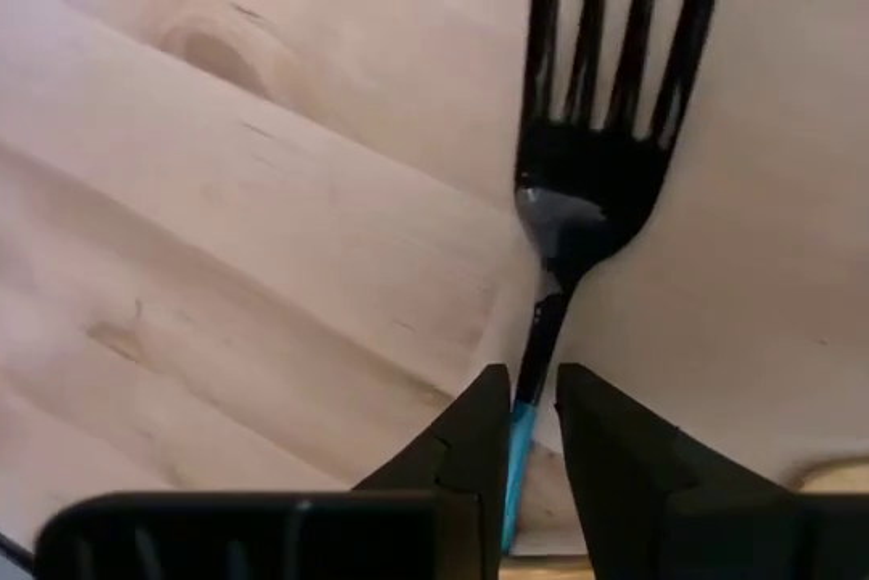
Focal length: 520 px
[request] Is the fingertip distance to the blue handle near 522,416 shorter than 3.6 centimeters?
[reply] Yes.
